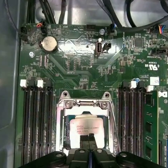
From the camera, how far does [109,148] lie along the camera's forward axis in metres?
0.182

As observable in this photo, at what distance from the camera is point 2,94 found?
0.148 meters

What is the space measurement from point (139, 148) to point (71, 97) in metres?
0.112

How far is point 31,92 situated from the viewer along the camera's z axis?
17.7 centimetres

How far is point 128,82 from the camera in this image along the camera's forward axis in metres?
0.190

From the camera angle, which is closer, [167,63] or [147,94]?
[147,94]

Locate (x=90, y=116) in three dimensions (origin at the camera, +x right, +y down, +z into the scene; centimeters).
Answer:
(0.8, 4.2, 17.7)

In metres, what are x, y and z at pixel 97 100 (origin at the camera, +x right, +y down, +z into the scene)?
(0.017, 0.021, 0.181)

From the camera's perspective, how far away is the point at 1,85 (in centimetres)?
14.4

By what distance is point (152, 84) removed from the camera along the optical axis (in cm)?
19.3

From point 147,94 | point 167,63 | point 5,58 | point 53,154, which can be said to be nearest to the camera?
point 53,154

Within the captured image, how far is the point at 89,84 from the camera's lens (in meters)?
0.187

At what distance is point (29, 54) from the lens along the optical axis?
0.183 meters

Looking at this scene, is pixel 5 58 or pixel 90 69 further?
pixel 90 69

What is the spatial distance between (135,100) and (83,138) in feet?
0.282

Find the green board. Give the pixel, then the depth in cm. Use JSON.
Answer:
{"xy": [84, 69], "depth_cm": 18.8}

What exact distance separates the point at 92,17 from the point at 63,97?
0.127 m

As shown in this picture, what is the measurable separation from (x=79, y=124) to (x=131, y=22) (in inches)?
6.30

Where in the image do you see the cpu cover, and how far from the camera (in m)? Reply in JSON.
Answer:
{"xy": [84, 104], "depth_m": 0.179}
